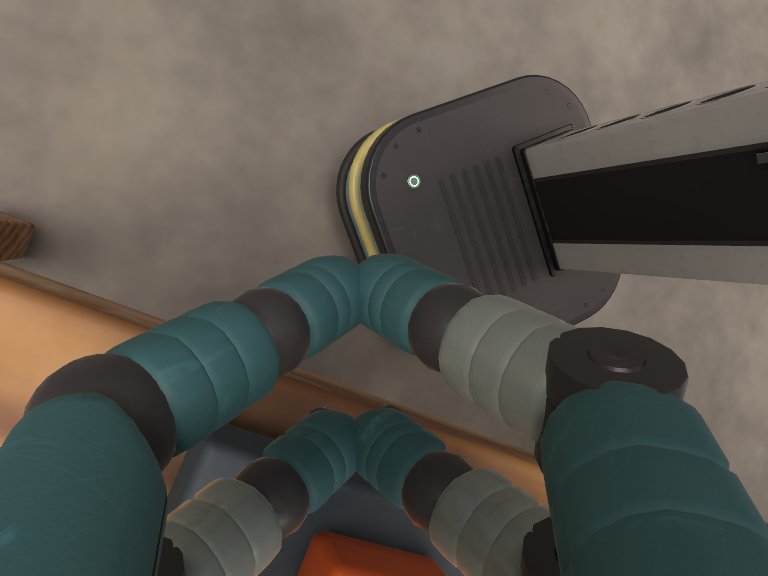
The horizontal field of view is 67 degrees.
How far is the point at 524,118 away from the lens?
0.965 m

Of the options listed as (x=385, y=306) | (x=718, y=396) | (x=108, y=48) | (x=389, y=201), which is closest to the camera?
(x=385, y=306)

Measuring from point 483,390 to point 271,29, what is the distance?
1.093m

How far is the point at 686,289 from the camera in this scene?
4.770 ft

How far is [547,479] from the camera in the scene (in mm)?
69

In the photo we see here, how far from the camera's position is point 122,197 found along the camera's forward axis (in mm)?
981

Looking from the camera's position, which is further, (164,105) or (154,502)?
(164,105)

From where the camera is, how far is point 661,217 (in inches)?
29.52

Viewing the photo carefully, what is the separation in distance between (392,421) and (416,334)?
35 mm

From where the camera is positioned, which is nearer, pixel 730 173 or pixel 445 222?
pixel 730 173

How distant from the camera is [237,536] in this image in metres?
0.100

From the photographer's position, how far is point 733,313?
4.985 feet

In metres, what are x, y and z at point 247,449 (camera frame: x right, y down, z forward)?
(-0.045, 0.053, 0.191)

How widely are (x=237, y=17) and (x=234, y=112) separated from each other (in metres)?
0.164

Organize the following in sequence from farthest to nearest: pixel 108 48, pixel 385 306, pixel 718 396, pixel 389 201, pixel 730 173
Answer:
pixel 718 396 > pixel 108 48 > pixel 389 201 > pixel 730 173 > pixel 385 306

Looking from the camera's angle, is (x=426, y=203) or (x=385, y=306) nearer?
(x=385, y=306)

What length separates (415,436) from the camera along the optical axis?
0.122m

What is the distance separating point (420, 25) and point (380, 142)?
15.98 inches

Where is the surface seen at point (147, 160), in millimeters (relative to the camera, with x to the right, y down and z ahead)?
(-400, -216, 990)

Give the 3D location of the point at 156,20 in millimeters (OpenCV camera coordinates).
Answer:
(-381, -447, 979)

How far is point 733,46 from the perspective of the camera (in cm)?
144.7

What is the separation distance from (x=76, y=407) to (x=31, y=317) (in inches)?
6.37

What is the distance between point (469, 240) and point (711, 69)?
36.85 inches
